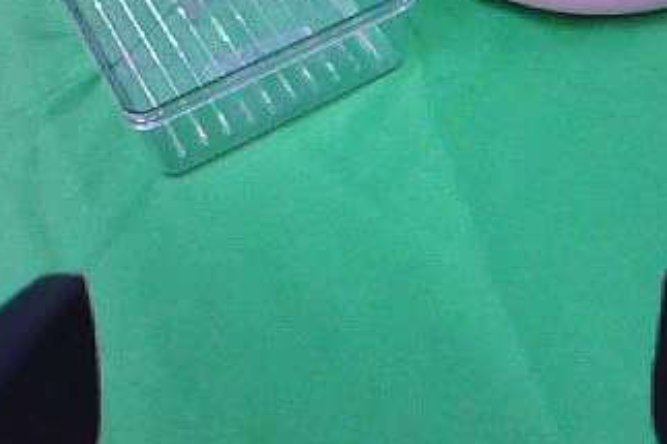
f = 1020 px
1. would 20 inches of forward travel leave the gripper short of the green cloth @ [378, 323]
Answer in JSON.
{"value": false}
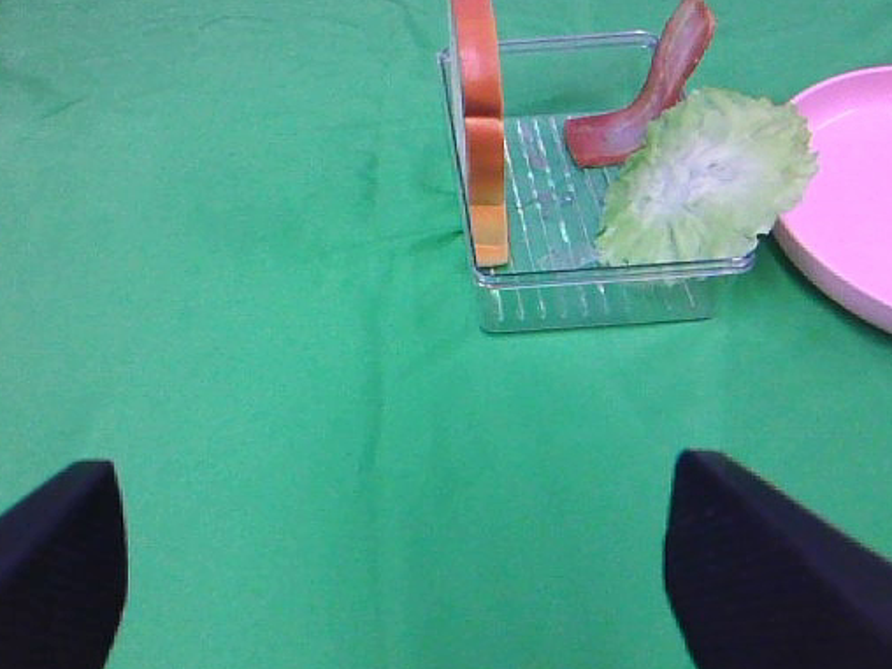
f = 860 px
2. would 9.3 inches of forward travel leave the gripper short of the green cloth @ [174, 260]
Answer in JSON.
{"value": true}
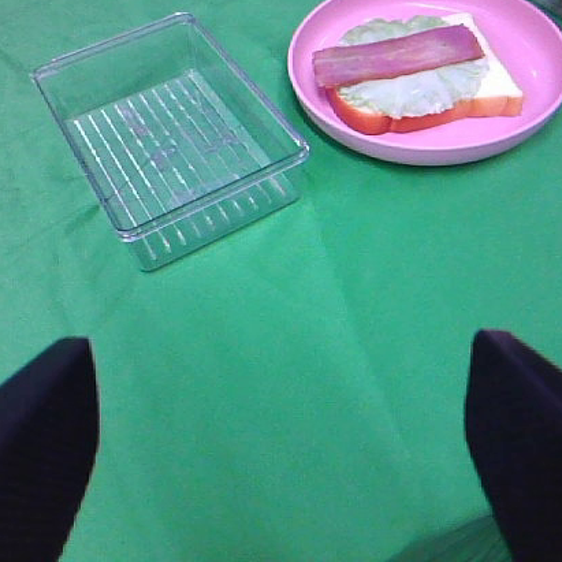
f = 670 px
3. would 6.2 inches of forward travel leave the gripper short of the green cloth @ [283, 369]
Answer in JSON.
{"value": true}
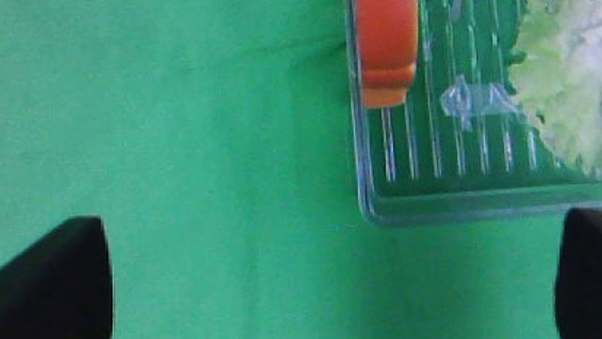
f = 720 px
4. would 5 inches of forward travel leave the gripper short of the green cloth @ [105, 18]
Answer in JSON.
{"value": true}
